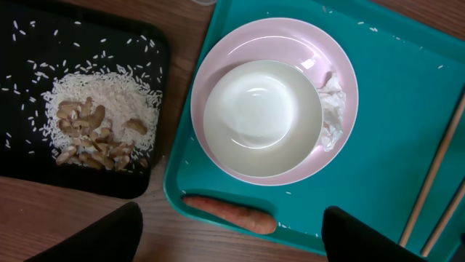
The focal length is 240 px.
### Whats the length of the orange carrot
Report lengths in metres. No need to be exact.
~0.12 metres

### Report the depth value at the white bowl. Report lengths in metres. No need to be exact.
~0.28 metres

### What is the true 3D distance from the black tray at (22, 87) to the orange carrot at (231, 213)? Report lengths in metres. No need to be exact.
~0.28 metres

